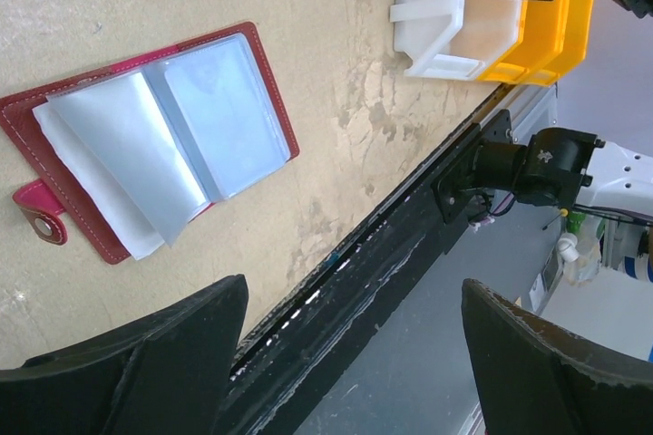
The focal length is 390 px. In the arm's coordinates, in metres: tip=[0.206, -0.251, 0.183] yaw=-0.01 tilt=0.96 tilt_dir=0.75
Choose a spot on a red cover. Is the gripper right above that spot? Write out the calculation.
Red cover: pixel (55, 190)
Going straight down, the gripper lands at: (183, 216)
Offset right in the image ≈ -0.062 m
Offset up in the image ≈ 0.022 m
Image right, in the arm's axes = (cos(yaw), sin(yaw)) = (cos(-0.01), sin(-0.01)) = (1.000, -0.010)
Image up, in the arm's axes = (-sin(yaw), cos(yaw)) = (0.010, 1.000)
Move = offset right × image right + offset up × image up = -0.062 × (1.000, -0.010) + 0.022 × (0.010, 1.000) = (-0.062, 0.023) m
New position = tip + move = (0.206, -0.251) + (-0.062, 0.023) = (0.144, -0.228) m
Length of the move = √((-0.062)² + 0.023²) = 0.066 m
Lined up (within 0.02 m)? 0.066 ≥ 0.02, so no
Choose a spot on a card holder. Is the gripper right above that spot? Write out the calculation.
Card holder: pixel (160, 68)
Going straight down, the gripper lands at: (183, 216)
Offset right in the image ≈ -0.004 m
Offset up in the image ≈ 0.091 m
Image right, in the arm's axes = (cos(yaw), sin(yaw)) = (cos(-0.01), sin(-0.01)) = (1.000, -0.010)
Image up, in the arm's axes = (-sin(yaw), cos(yaw)) = (0.010, 1.000)
Move = offset right × image right + offset up × image up = -0.004 × (1.000, -0.010) + 0.091 × (0.010, 1.000) = (-0.003, 0.091) m
New position = tip + move = (0.206, -0.251) + (-0.003, 0.091) = (0.203, -0.160) m
Length of the move = √((-0.003)² + 0.091²) = 0.091 m
Lined up (within 0.02 m)? 0.091 ≥ 0.02, so no
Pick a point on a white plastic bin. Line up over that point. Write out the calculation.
White plastic bin: pixel (462, 45)
Going straight down, the gripper lands at: (183, 216)
Offset right in the image ≈ 0.317 m
Offset up in the image ≈ 0.148 m
Image right, in the arm's axes = (cos(yaw), sin(yaw)) = (cos(-0.01), sin(-0.01)) = (1.000, -0.010)
Image up, in the arm's axes = (-sin(yaw), cos(yaw)) = (0.010, 1.000)
Move = offset right × image right + offset up × image up = 0.317 × (1.000, -0.010) + 0.148 × (0.010, 1.000) = (0.318, 0.145) m
New position = tip + move = (0.206, -0.251) + (0.318, 0.145) = (0.524, -0.106) m
Length of the move = √(0.318² + 0.145²) = 0.349 m
Lined up before moving (within 0.02 m)? 0.349 ≥ 0.02, so no
